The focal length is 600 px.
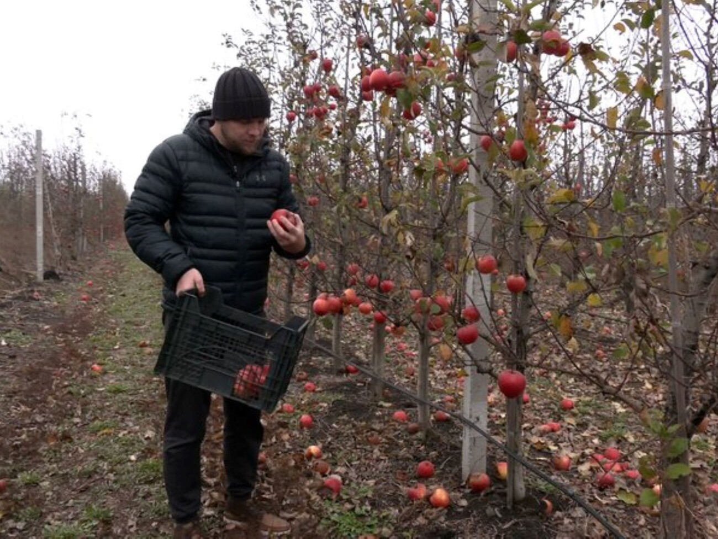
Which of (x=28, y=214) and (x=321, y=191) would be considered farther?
(x=28, y=214)

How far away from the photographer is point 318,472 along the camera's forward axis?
3537mm

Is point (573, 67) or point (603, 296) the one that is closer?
point (573, 67)

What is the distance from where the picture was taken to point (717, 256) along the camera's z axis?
74.3 inches

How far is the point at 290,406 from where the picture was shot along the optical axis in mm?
4621

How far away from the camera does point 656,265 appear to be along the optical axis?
6.58 feet

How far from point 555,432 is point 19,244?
20.0 m

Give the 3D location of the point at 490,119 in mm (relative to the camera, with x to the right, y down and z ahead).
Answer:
(598, -682, 2703)

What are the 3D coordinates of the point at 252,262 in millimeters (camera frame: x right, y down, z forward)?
(-476, -30, 2664)

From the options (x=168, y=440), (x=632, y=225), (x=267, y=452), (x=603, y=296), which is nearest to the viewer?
(x=632, y=225)

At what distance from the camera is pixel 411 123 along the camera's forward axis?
3604 mm

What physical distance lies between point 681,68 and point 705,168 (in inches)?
77.8

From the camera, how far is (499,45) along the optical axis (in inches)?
79.0

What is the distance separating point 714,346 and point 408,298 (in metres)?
2.14

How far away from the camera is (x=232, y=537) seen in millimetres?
2811

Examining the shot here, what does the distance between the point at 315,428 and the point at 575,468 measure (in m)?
1.76

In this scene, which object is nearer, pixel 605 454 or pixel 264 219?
pixel 264 219

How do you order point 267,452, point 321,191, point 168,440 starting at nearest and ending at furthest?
point 168,440
point 267,452
point 321,191

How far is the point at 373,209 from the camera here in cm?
421

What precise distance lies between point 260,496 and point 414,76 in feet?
7.50

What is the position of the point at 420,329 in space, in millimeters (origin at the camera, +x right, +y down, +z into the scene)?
(378, 370, 3658)

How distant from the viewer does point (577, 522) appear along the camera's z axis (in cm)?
284

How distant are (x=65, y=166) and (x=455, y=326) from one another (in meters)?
21.1
